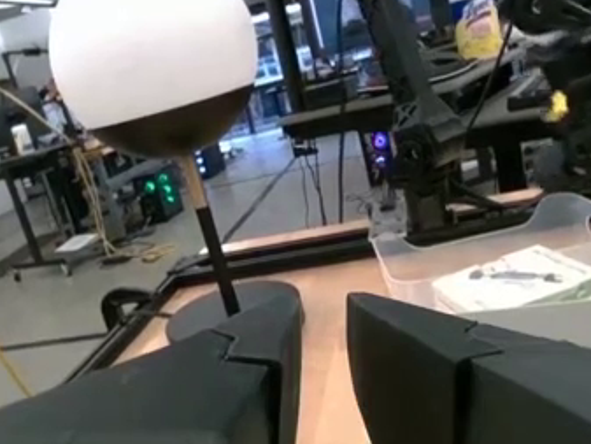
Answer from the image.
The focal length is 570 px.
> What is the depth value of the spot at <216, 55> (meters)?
Roughly 0.511 meters.
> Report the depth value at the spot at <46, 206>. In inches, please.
185.7 inches.
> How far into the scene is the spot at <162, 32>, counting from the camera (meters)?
Around 0.491 meters.
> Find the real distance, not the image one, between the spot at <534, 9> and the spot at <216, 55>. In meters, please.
Around 0.303 meters, point to point.
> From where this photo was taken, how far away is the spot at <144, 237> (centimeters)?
About 458.6 centimeters.
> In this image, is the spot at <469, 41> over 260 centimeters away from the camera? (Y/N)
N
